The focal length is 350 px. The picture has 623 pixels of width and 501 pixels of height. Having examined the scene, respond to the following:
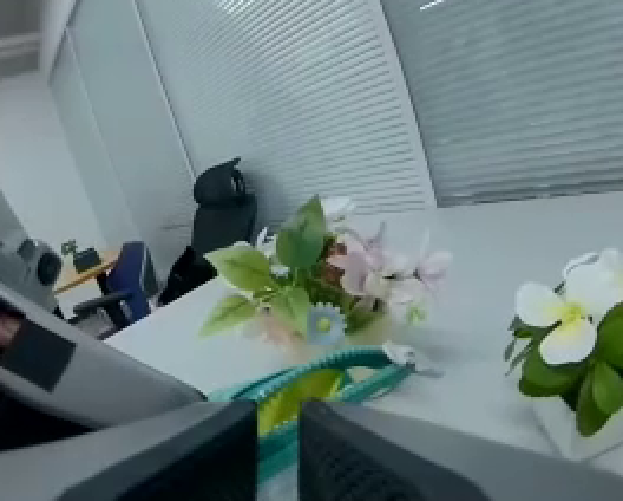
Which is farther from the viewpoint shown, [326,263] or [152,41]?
[152,41]

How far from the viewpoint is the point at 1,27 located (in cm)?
223.4

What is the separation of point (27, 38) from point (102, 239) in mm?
2012

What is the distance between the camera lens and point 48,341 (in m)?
0.106

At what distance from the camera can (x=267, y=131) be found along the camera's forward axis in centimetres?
114.7

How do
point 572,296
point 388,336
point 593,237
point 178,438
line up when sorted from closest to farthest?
point 178,438 → point 572,296 → point 388,336 → point 593,237

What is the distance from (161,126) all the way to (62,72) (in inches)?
66.74

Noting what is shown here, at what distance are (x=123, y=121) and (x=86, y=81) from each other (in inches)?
24.61

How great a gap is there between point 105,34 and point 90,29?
0.792 ft

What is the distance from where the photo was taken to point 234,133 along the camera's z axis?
125.7cm

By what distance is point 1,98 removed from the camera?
2.458 m

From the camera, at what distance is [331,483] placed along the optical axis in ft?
0.301

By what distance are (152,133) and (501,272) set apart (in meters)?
1.713

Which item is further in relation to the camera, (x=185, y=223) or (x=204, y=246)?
(x=185, y=223)

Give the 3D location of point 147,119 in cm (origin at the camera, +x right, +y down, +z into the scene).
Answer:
(-83.4, -66.9, 163.6)

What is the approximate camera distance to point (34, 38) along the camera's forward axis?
90.73 inches

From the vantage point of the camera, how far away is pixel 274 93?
1.058 metres

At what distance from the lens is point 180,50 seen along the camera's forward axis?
125.7cm

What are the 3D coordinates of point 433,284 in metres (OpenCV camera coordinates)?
(0.102, 0.029, 0.294)

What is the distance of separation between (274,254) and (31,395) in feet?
0.740

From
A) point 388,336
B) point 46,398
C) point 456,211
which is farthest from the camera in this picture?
point 456,211

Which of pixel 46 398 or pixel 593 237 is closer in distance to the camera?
pixel 46 398

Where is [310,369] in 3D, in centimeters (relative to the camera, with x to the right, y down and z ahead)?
(0.0, 4.8, 14.1)
